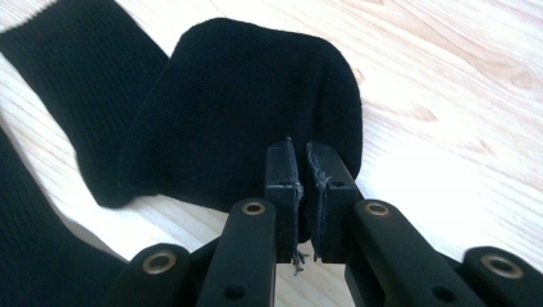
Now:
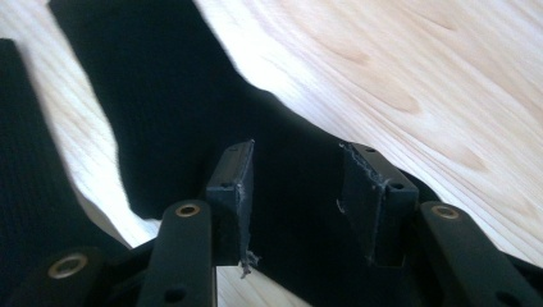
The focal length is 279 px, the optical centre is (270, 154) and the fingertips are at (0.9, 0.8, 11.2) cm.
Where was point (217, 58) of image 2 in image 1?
[157, 59]
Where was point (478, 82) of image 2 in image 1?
[414, 44]
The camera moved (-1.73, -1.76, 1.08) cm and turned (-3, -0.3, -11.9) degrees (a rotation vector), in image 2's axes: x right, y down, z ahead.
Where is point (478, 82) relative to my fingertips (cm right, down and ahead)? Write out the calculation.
Match in image 1: (414, 44)
Lens distortion: small
Corrected for the turn = (414, 44) rotated by (3, 0.3, 11.9) degrees = (440, 60)
Shift in x = 440 − 478 = -38 px
Pixels from centre = 440 − 270 = 170 px
Depth = (focal length × move right − pixels from centre × move ahead) / shift = (279 × (-1.73) − 170 × 1.08) / (-38) = (-482.67 − 183.6) / (-38) = -666.27 / (-38) = 17.5 cm
Right of the camera ≈ 13.2 cm
Down from the camera ≈ -4.6 cm
Offset = (right, down, depth) − fingertips = (13.2, -4.6, 17.5) − (0.9, 0.8, 11.2) = (12.3, -5.4, 6.3) cm
Would closing now pinch that exact spot? no
